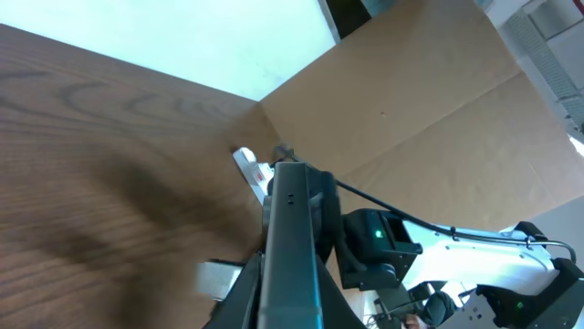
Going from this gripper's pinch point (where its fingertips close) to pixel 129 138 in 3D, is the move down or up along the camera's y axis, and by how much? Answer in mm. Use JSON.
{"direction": "up", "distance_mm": 74}

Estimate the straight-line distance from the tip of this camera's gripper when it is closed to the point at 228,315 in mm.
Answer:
37

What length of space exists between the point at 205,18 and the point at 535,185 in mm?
1020

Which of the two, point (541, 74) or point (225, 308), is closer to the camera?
point (225, 308)

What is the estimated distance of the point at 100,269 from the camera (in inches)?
12.17

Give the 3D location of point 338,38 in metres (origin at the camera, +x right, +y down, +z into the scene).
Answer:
(0.161, -0.455, 1.066)

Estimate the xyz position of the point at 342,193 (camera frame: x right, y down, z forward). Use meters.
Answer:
(0.173, 0.100, 1.070)

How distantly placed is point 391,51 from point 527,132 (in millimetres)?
490

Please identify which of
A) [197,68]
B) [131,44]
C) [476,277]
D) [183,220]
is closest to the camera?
[476,277]

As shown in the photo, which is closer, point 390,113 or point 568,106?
point 390,113

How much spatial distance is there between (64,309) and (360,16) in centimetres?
108.3

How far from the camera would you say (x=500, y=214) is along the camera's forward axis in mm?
923

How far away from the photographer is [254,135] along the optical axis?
0.936 m

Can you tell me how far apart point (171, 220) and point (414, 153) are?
32.12 inches

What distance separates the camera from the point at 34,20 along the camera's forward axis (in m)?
0.381

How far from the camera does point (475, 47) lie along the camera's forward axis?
3.022ft

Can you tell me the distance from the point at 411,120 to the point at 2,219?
0.998m

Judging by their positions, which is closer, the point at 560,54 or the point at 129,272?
the point at 129,272

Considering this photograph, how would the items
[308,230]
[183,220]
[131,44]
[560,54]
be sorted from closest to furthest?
[308,230] < [183,220] < [131,44] < [560,54]

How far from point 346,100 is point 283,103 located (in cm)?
24.0

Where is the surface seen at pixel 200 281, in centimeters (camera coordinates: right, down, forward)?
(-7.1, 8.7, 22.1)

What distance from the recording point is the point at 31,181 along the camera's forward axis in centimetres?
29.5

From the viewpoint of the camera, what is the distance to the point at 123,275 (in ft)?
1.073

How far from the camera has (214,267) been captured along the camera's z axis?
0.728ft

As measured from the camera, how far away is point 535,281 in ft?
1.079

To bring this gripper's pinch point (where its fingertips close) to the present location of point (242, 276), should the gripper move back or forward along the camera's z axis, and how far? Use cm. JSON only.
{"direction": "back", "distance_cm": 1.7}

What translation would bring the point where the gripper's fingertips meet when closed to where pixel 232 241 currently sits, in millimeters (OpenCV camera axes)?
(-112, 105, 443)
